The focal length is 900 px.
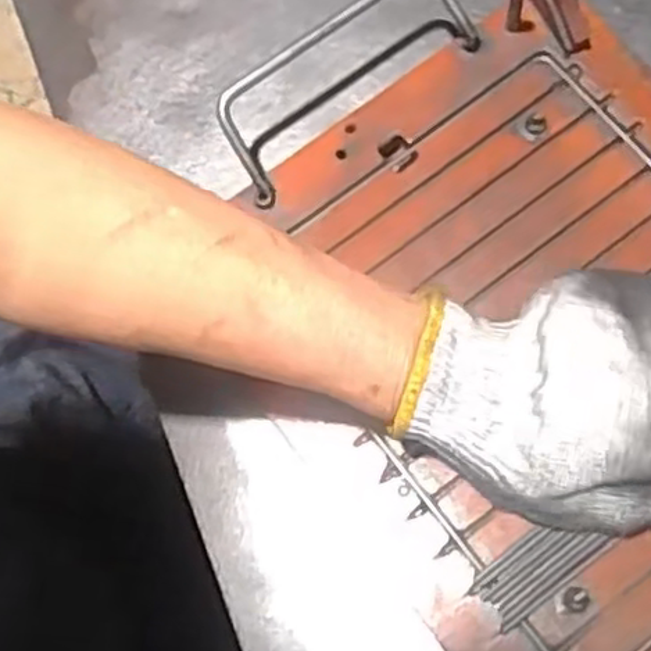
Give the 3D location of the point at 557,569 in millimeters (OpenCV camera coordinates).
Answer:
(96, 101, 358)

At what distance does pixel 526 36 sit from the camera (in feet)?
1.468

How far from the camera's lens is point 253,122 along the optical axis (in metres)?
0.467

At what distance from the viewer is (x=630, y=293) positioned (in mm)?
354

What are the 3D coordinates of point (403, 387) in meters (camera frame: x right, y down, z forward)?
(0.030, 0.024, 0.343)

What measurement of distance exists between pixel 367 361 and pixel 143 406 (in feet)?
1.071

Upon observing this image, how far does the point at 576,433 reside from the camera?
0.329 metres

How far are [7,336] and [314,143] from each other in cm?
24.1

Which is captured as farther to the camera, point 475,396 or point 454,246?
point 454,246

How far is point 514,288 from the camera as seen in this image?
408 mm

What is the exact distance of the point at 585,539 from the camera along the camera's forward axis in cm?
35.9

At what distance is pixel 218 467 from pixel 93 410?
0.210 metres

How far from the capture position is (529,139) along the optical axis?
43.2 cm

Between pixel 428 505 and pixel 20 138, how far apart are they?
0.212 meters

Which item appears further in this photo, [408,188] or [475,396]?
[408,188]

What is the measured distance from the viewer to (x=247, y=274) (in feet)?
1.068

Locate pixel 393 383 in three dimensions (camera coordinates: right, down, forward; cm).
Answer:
(2.7, 2.3, 34.5)

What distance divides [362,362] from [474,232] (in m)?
0.113

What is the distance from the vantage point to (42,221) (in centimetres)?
30.0

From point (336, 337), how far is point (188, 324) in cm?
5.4
